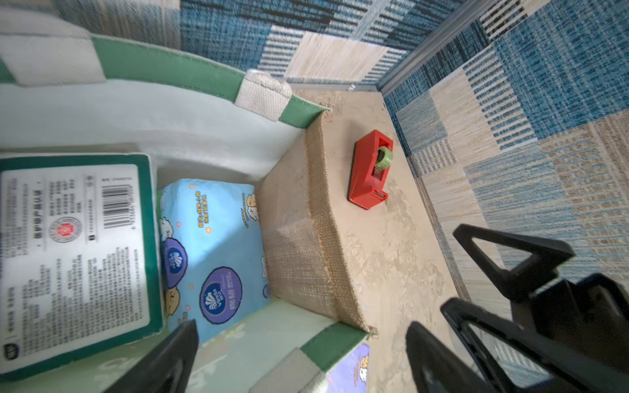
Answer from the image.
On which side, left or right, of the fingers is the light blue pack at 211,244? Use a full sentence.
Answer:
In the photo, the light blue pack at 211,244 is found to the left of the gripper.
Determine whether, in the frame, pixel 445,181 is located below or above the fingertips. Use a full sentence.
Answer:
Pixel 445,181 appears above the fingertips in the frame.
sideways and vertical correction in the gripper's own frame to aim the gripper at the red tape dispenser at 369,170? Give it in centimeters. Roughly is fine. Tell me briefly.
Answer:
Move the gripper 14 centimeters right and 8 centimeters down.
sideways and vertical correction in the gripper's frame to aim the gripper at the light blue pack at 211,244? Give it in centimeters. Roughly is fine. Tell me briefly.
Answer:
It's 9 centimeters left and 5 centimeters down.
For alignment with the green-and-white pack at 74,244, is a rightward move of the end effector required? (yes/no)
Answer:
No.
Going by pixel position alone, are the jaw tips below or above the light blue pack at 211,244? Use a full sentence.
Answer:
In the image, the jaw tips are below the light blue pack at 211,244.
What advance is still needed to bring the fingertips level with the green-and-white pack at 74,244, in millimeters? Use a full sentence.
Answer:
Depth-wise, along the approach, the green-and-white pack at 74,244 lies in front of the fingers by 58 millimeters.
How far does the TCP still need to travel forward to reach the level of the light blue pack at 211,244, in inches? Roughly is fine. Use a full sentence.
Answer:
The axial distance from the jaws to the light blue pack at 211,244 is 4 inches.
